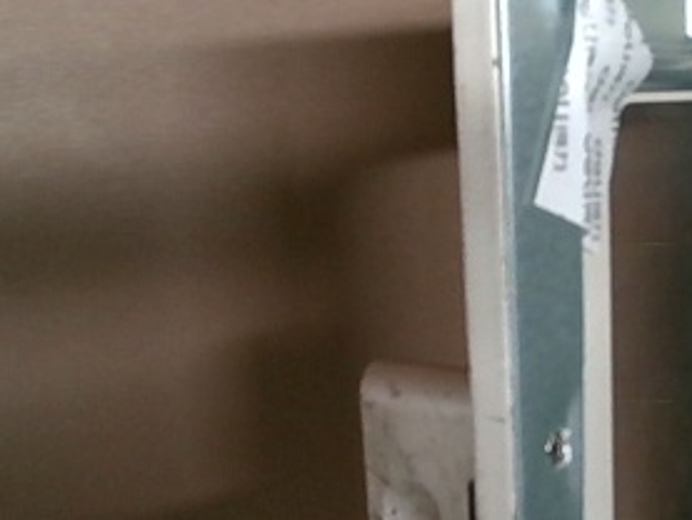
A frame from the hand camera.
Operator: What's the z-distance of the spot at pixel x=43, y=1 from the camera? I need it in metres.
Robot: 0.234 metres.
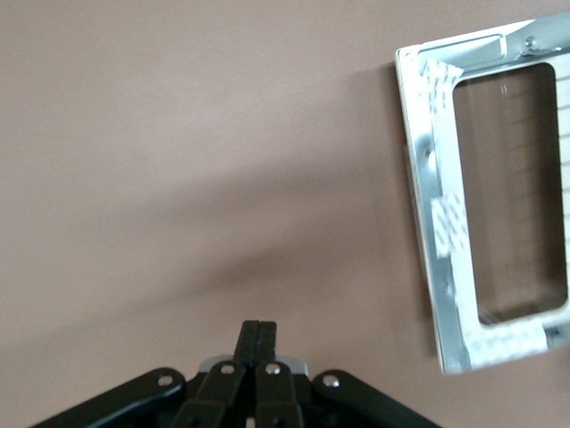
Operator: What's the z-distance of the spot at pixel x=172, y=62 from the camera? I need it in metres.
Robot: 0.288 metres.
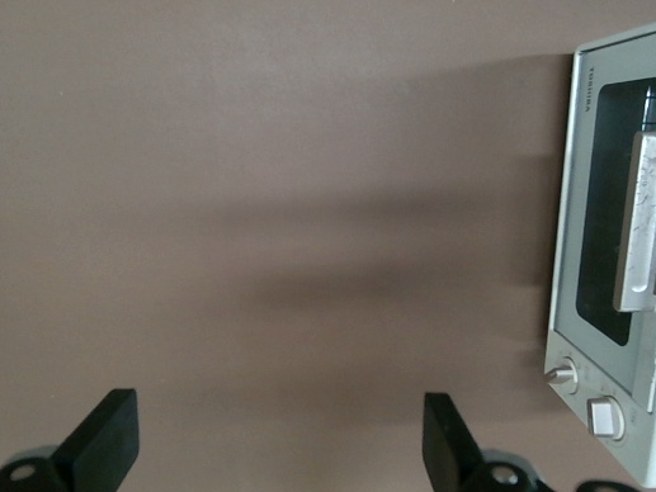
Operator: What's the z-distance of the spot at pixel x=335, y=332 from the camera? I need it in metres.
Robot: 0.570 metres.
